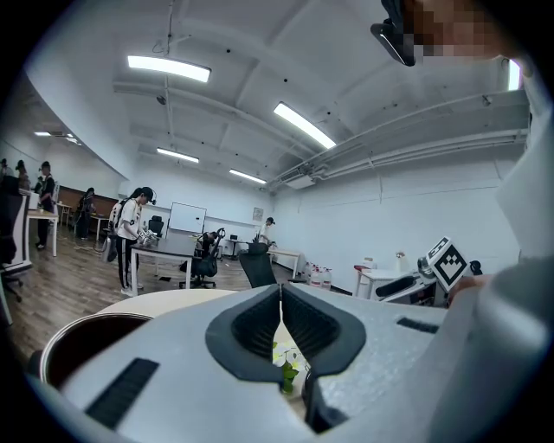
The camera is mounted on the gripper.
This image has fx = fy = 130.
need distance the spot at pixel (344, 153) to the spot at pixel (285, 150)
(Unit: m)
Answer: 1.57 metres
Say the depth of the spot at pixel (240, 207). (Unit: m)
Answer: 5.14 metres
The spot at pixel (240, 207) from the spot at pixel (294, 128), distance (m)?
Answer: 3.51 metres
Depth to the spot at pixel (303, 168), please. (Unit: m)
Answer: 3.57 metres
Range to the spot at pixel (351, 234) (m)?
Answer: 2.85 metres
Distance from the spot at pixel (351, 234) to the spot at pixel (317, 258) (m)?
Answer: 1.20 metres
Out of the spot at pixel (294, 128) and the spot at pixel (285, 150), which is closer in?
Answer: The spot at pixel (294, 128)
Depth estimate for the spot at pixel (344, 153), please. (Unit: m)
Answer: 3.00 metres
